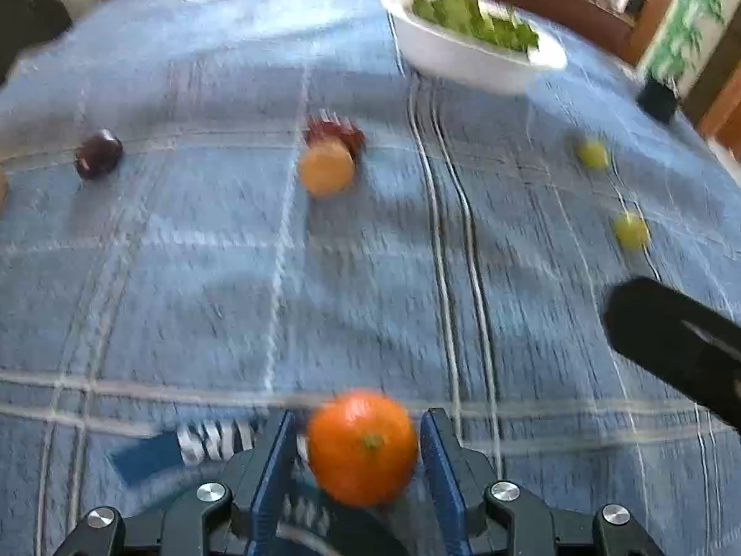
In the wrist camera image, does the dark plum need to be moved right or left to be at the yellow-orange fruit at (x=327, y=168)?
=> right
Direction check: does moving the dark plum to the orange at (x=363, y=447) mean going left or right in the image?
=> right
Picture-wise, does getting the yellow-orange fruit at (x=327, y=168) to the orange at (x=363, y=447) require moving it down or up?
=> down
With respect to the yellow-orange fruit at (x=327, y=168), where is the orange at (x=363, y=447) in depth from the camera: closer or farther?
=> closer
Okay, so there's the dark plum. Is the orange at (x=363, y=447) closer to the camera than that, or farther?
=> closer
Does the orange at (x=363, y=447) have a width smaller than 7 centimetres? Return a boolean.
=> true
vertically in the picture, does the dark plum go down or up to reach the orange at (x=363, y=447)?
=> down
